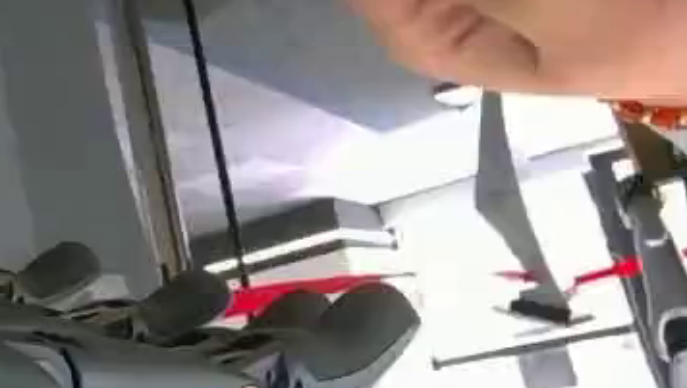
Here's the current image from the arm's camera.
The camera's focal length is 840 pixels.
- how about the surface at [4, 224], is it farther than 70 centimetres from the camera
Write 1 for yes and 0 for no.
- 1
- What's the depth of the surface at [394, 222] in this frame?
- About 608.9 centimetres
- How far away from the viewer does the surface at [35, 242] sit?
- About 91.6 centimetres
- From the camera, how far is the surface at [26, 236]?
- About 92.3 centimetres
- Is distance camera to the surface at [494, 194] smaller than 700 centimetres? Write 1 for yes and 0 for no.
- 1
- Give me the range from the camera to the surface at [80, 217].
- About 98.0 centimetres
